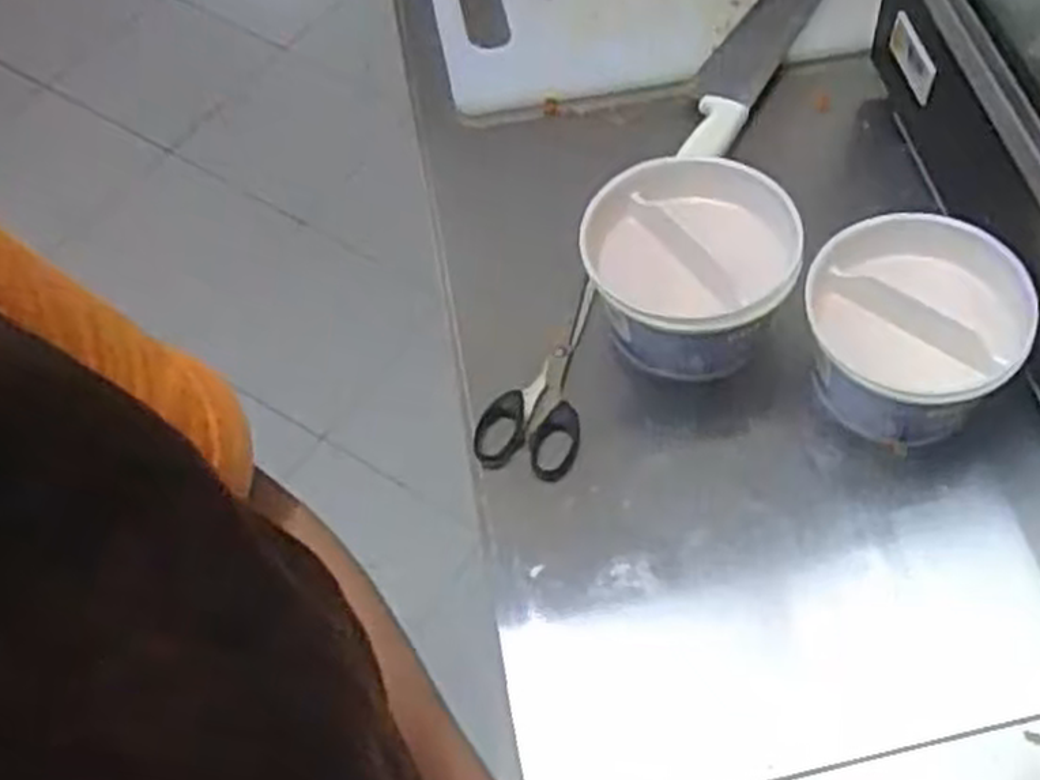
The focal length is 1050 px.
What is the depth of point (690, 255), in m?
0.602
